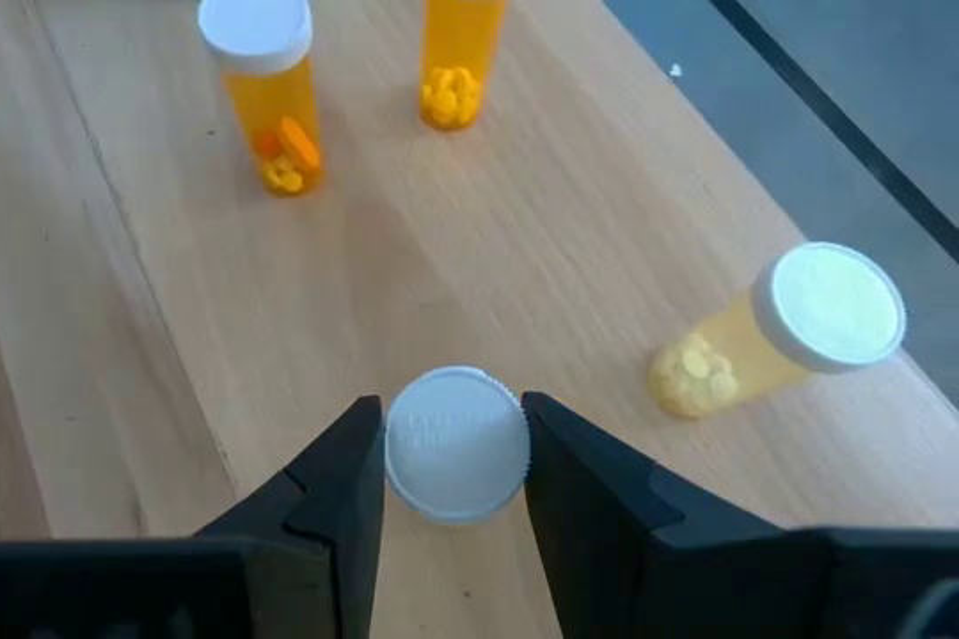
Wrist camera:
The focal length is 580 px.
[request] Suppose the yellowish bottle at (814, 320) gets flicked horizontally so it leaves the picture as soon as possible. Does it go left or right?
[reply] Right
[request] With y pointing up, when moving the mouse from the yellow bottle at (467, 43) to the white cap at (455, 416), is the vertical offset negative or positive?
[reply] Negative
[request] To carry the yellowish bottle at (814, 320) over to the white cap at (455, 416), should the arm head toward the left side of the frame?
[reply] Yes
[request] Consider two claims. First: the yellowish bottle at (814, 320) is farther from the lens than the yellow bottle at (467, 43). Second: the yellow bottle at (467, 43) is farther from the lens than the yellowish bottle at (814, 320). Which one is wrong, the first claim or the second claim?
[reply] The first claim
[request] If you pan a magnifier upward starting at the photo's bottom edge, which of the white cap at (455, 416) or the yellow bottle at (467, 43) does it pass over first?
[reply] The white cap
